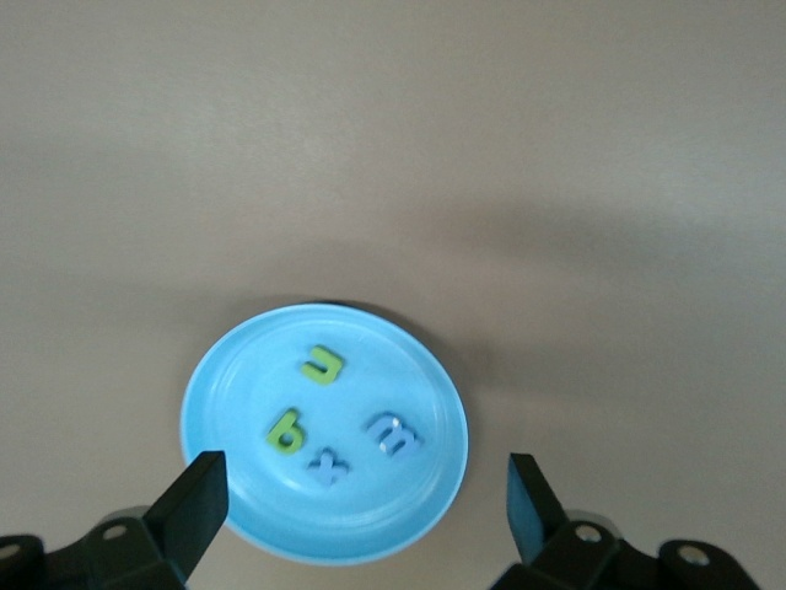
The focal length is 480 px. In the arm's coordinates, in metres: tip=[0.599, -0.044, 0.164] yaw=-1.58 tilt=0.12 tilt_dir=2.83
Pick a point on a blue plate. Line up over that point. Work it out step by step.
Blue plate: at (337, 418)
Where the gripper would land: (390, 342)
Error right in the picture ≈ -0.040 m
Error up in the picture ≈ -0.059 m
Picture right, in the arm's axes = (cos(yaw), sin(yaw)) = (cos(-1.58), sin(-1.58)) = (-0.009, -1.000)
Picture up, in the arm's axes = (-sin(yaw), cos(yaw)) = (1.000, -0.009)
Move = error right · picture right + error up · picture up = -0.040 · (-0.009, -1.000) + (-0.059) · (1.000, -0.009) = (-0.059, 0.041) m
Goal = tip + move = (0.599, -0.044) + (-0.059, 0.041) = (0.540, -0.003) m
Distance to move = √((-0.059)² + 0.041²) = 0.072 m
Lined up already (within 0.02 m)? 0.072 ≥ 0.02, so no
